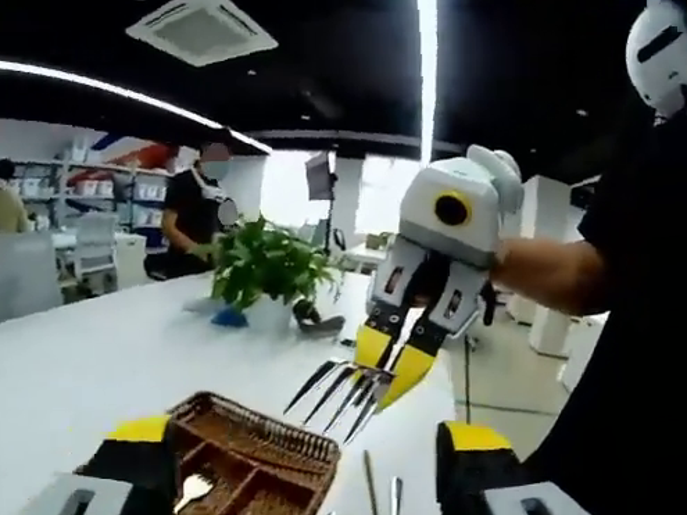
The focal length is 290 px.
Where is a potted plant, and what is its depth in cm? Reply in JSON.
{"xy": [268, 268], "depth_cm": 73.7}
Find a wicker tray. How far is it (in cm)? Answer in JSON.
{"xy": [281, 489], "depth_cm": 30.7}
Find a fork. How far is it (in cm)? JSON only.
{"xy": [197, 486], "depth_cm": 29.2}
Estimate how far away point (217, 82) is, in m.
3.139
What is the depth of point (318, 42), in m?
2.116
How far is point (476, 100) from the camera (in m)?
2.521
